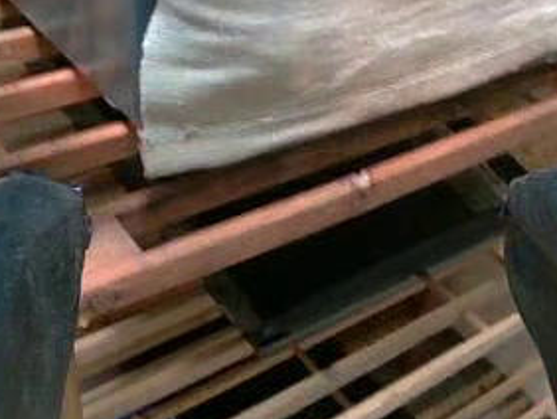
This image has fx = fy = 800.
Prompt: Let me know the depth of the spot at [210, 157].
Response: Maybe 11.0 inches.

Prompt: So how far away from us is the spot at [307, 327] in this picture?
Response: That's 19.3 inches.

Prompt: What's the distance to the spot at [330, 412] from the camera position?
Response: About 19.6 inches from the camera.

